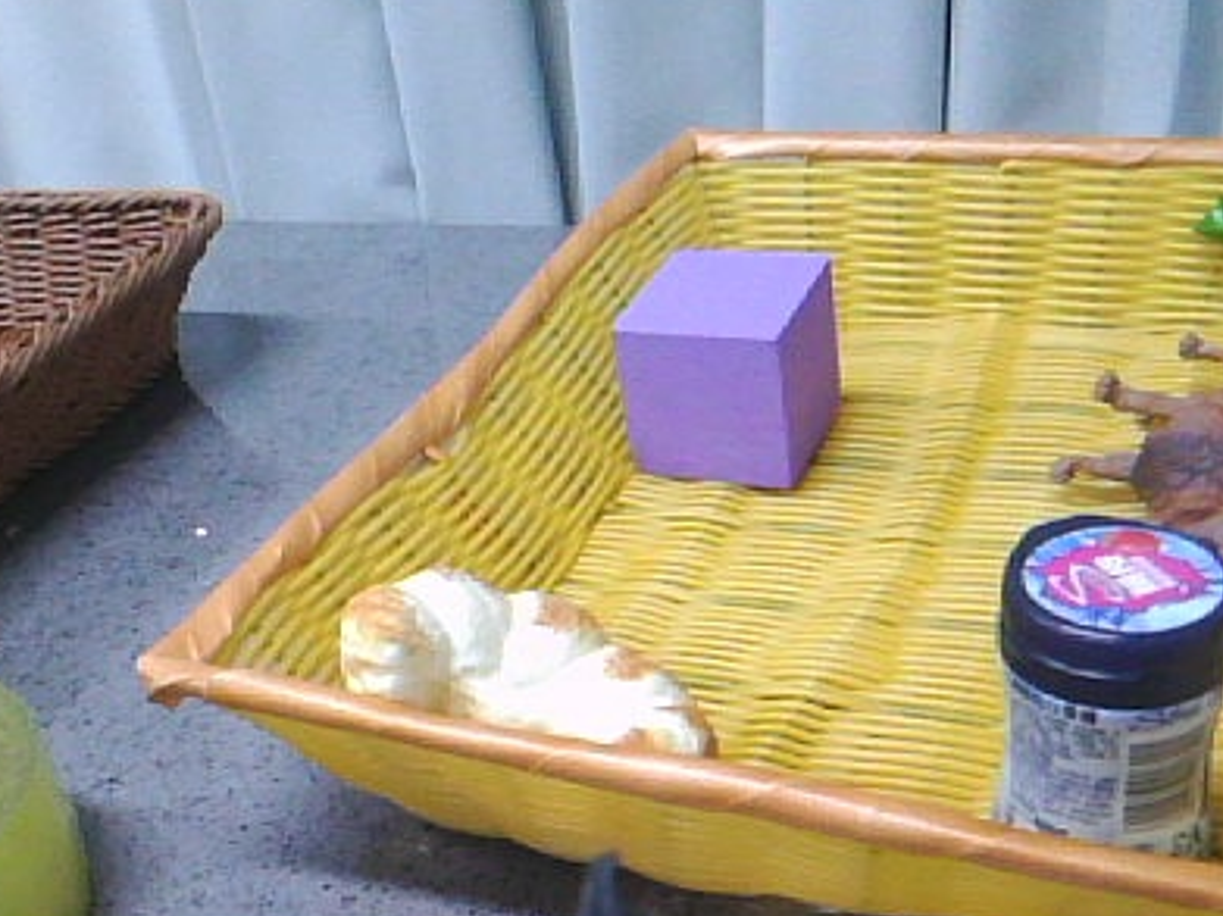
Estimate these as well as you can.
Question: Which way, left or right in the image, would the purple block near <730, 336> be shoved if the dark-lidded jar near <1121, 611> were pushed straight into it?
Answer: left

Question: If the purple block near <730, 336> were slid straight toward the dark-lidded jar near <1121, 611>, would it move right or left across the image?
Answer: right

Question: If the photo were read like a map with north at the top, which of the dark-lidded jar near <1121, 611> or the purple block near <730, 336> would be further south?
Answer: the dark-lidded jar

Question: Would the dark-lidded jar near <1121, 611> need a longer hook than the purple block near <730, 336> to pull it in to the camera?
Answer: no

